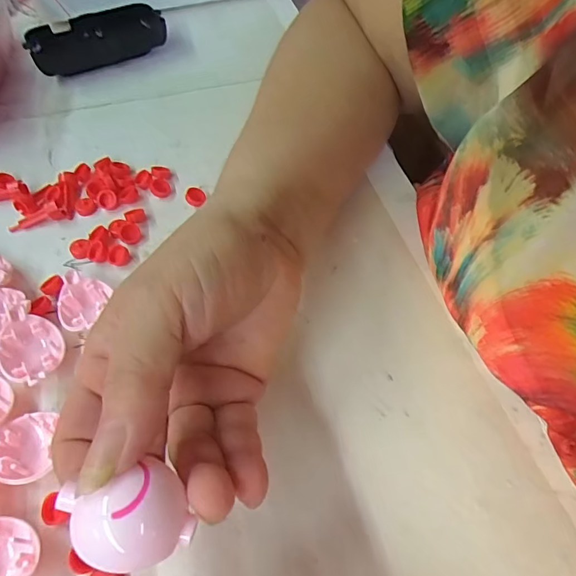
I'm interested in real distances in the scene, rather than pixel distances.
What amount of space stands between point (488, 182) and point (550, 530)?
0.148m

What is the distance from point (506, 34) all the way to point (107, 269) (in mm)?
234

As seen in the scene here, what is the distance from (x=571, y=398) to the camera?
0.167 m

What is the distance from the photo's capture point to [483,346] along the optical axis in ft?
0.666

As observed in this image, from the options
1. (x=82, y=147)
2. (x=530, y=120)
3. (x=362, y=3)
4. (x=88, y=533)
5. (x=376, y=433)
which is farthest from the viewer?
(x=82, y=147)

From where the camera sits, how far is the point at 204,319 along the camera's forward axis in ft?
0.498

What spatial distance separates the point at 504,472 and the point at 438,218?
122 millimetres

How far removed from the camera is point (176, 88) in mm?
368

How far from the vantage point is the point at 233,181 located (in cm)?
18.7

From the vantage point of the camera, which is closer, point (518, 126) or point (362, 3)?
point (518, 126)

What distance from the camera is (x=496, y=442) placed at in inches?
7.93

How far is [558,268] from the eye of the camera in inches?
6.85

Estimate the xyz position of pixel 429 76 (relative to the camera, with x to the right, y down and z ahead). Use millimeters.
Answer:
(78, -116, 242)

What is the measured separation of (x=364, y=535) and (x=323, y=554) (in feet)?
0.060

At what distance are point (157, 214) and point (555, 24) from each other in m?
0.227

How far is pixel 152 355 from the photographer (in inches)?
5.47

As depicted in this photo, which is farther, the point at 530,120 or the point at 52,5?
the point at 52,5

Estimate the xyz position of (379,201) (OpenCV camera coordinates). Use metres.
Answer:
(0.059, -0.056, 0.286)

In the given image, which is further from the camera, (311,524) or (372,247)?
(372,247)

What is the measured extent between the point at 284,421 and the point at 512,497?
0.334 ft

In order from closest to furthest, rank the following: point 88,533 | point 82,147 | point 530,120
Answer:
point 88,533 < point 530,120 < point 82,147

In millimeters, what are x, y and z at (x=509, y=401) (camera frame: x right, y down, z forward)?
(107, 55, 213)

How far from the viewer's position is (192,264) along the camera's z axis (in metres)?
0.152
